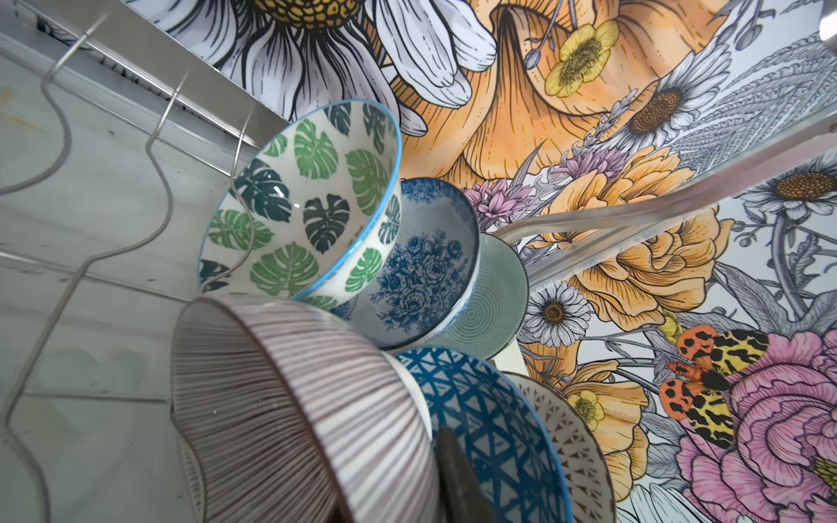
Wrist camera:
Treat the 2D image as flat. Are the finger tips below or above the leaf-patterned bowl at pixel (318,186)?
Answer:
below
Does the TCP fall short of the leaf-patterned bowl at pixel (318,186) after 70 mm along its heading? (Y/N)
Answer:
Y
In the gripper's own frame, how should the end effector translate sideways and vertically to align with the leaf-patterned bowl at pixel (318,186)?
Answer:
2.3 in to the left and 2.0 in up
